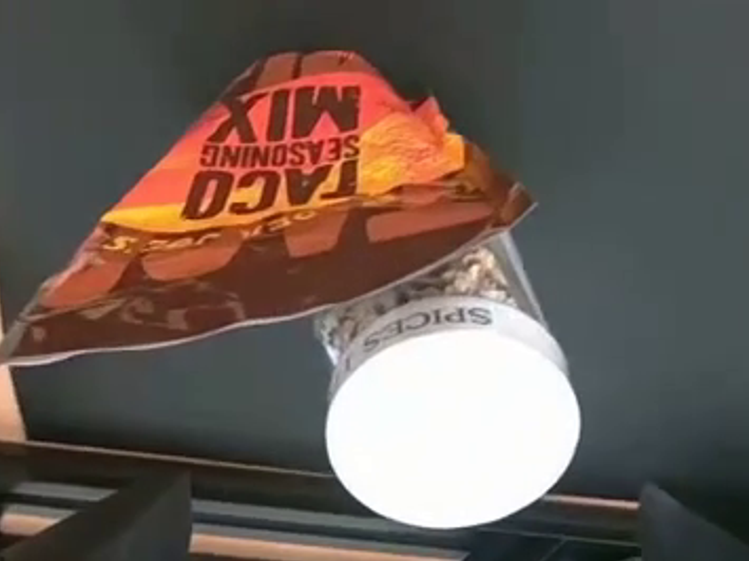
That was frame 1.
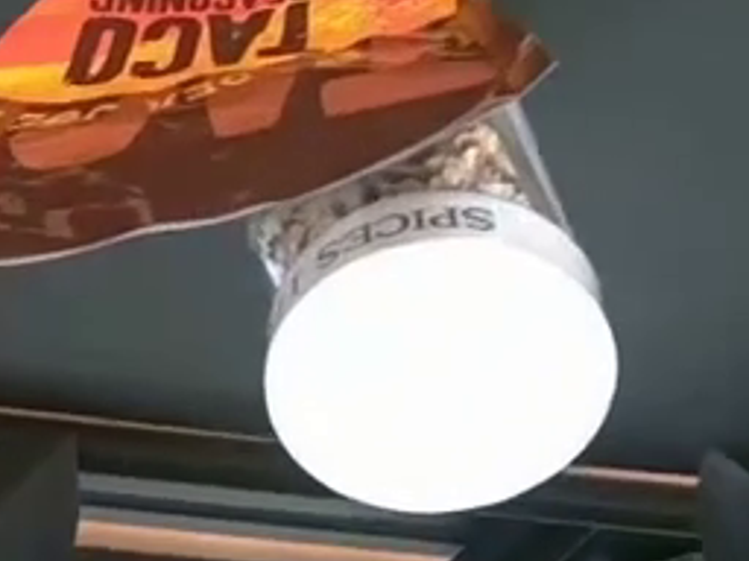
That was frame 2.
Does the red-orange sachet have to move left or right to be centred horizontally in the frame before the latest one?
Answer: right
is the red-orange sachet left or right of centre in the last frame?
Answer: left
